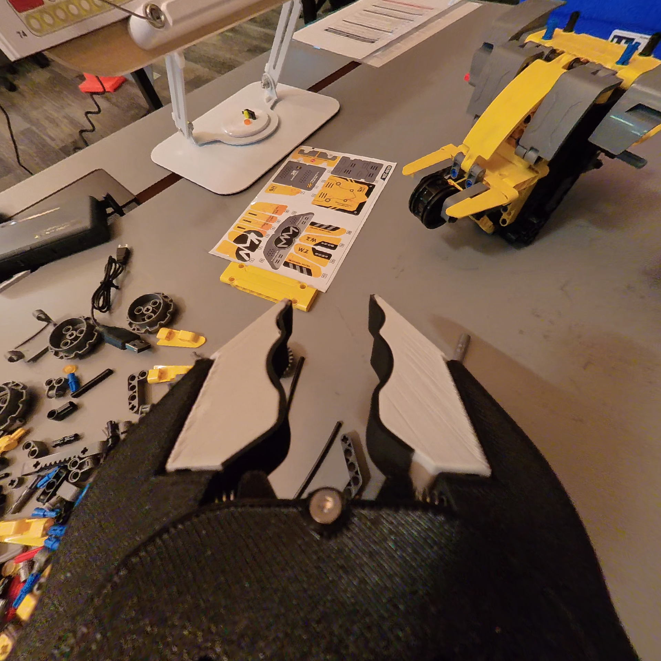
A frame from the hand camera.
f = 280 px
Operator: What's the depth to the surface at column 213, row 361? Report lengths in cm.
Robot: 9.3 centimeters
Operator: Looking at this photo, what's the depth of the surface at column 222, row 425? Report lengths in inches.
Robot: 2.8 inches
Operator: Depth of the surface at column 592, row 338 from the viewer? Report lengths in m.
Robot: 0.205 meters
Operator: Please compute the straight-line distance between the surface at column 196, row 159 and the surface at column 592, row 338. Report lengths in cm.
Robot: 44.6 centimeters
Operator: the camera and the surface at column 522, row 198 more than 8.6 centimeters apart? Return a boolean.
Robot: True
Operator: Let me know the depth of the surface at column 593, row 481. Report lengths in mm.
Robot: 165 millimeters
